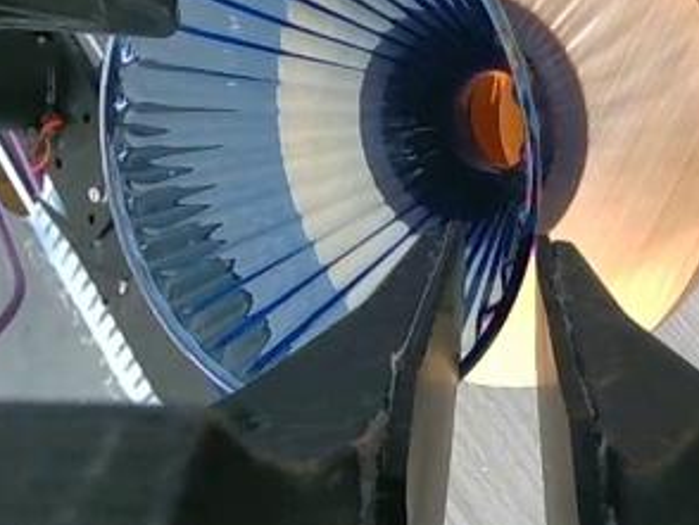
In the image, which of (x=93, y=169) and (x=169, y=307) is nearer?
(x=169, y=307)

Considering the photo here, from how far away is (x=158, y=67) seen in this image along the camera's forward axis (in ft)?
0.610

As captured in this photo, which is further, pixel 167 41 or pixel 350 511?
pixel 167 41

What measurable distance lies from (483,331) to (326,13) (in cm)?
7.6

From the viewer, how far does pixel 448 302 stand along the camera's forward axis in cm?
12.7

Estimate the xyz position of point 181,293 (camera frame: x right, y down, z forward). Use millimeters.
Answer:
(-32, 5, 190)

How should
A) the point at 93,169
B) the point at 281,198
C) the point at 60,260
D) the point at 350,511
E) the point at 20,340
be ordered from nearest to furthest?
1. the point at 350,511
2. the point at 281,198
3. the point at 93,169
4. the point at 60,260
5. the point at 20,340

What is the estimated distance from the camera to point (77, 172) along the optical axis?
0.549 metres

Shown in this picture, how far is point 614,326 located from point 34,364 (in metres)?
0.577

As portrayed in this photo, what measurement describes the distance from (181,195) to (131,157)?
1.2cm

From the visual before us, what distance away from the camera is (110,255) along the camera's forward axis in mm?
549

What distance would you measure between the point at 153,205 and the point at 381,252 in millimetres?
49

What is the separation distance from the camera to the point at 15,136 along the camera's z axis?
594 millimetres

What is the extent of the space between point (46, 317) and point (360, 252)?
444mm

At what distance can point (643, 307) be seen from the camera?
0.185 metres

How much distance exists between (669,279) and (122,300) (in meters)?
0.416

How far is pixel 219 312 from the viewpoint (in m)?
0.192

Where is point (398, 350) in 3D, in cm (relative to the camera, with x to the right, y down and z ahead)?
(0.5, 0.9, 9.7)

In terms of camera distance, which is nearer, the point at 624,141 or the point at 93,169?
the point at 624,141

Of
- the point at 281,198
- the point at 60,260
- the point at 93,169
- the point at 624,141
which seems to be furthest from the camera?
the point at 60,260

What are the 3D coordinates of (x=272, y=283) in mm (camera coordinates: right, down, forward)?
(-15, 4, 200)

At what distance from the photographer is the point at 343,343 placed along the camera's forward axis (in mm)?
99

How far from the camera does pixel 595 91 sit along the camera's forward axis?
180mm
